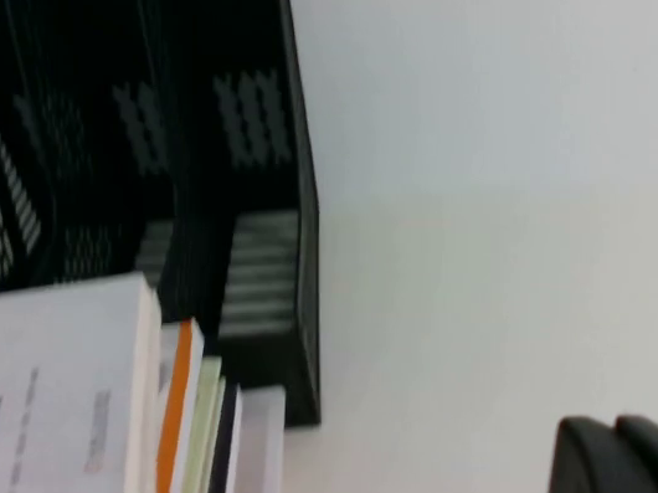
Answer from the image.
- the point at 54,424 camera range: 31.5 centimeters
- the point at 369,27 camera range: 61.2 centimeters
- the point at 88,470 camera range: 29.5 centimeters
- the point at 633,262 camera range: 58.3 centimeters
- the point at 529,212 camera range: 64.8 centimeters
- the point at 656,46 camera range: 61.5 centimeters
